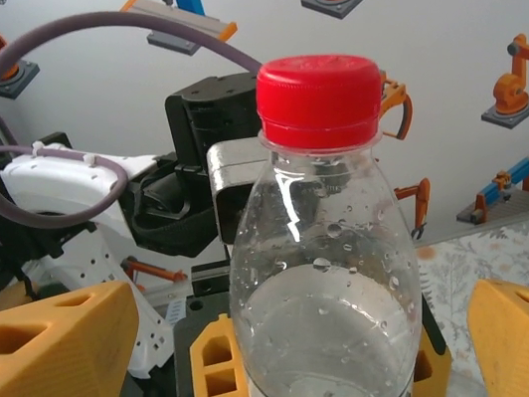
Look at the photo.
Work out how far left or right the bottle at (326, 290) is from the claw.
Probably 0.6 cm to the right.
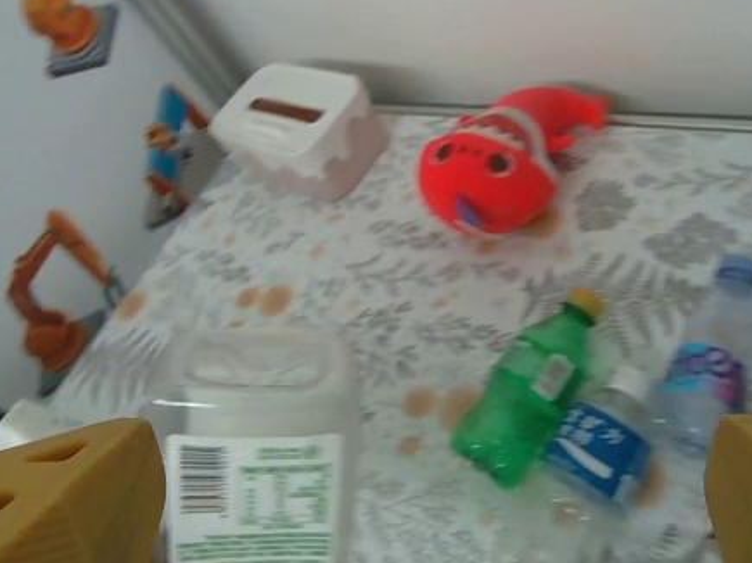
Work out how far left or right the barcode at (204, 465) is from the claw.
Probably 6.9 cm to the left.
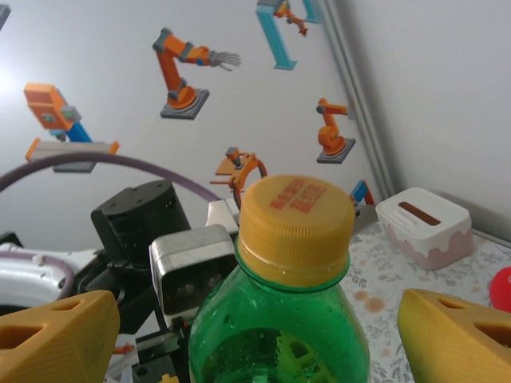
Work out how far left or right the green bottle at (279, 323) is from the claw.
Probably 0.6 cm to the right.
